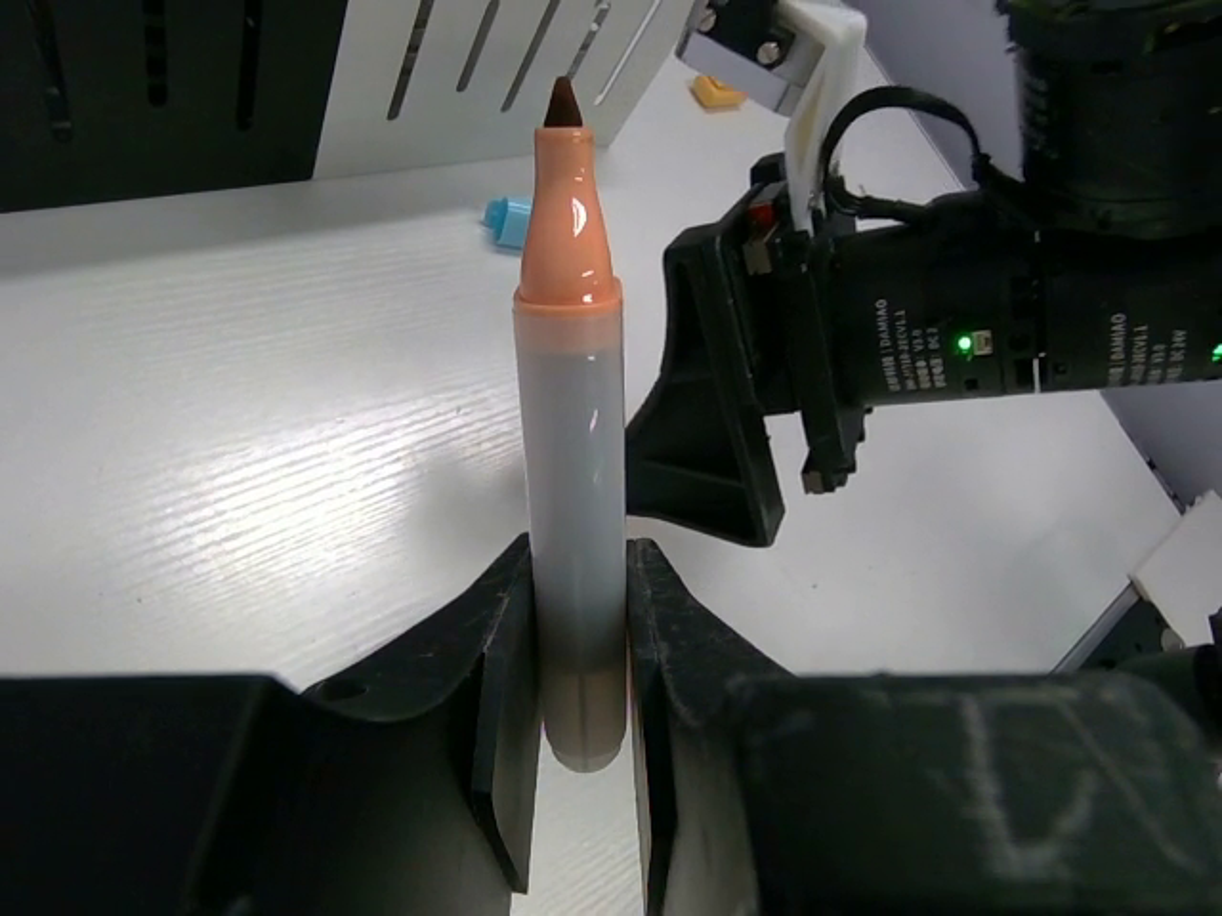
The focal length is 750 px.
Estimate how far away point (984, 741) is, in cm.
3.3
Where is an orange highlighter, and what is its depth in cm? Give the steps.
Pixel: (569, 300)
Opposite edges: (524, 426), (623, 424)
Size in the image = sqrt((623 - 524)^2 + (426 - 424)^2) = 99 px
Physical size: about 1.3 cm
Depth = focal length * physical size / size in the image = 750 * 1.3 / 99 = 9.8 cm
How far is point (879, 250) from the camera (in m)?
0.215
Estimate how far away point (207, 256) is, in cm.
30.5
